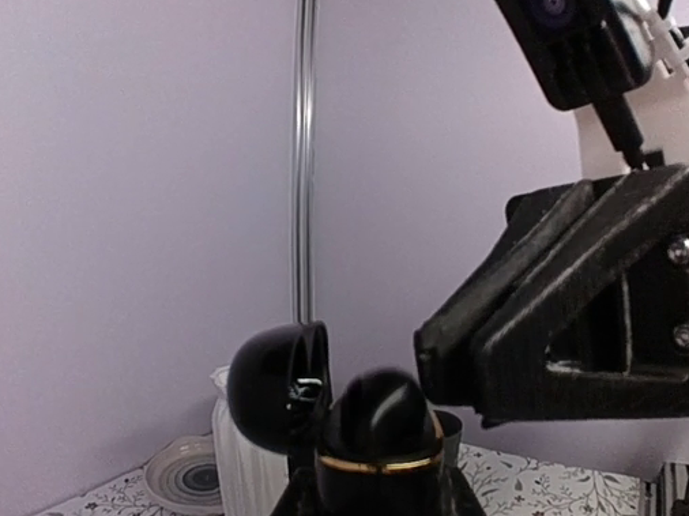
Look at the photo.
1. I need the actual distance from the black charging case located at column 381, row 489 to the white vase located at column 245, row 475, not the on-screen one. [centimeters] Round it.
45 centimeters
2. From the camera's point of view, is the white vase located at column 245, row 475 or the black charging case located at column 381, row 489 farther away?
the white vase
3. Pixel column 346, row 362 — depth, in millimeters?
936 millimeters
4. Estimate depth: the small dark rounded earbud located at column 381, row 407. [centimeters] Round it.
7 centimeters
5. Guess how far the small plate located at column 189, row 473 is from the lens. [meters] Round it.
0.63 meters
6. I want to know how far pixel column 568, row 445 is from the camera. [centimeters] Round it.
69 centimeters
